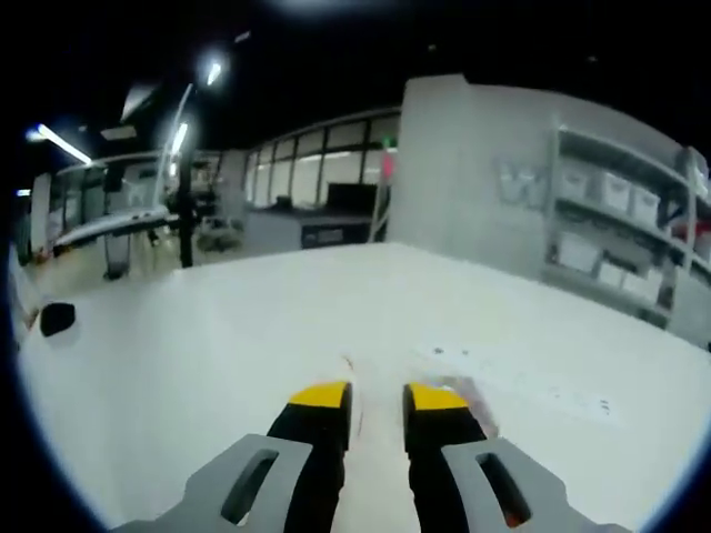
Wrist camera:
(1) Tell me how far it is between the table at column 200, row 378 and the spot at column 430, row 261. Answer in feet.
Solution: 2.2 ft
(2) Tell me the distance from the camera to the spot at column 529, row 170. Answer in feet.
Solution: 6.7 ft
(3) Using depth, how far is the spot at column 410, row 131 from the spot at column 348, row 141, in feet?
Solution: 5.0 ft
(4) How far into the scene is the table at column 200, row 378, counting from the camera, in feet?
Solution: 0.5 ft
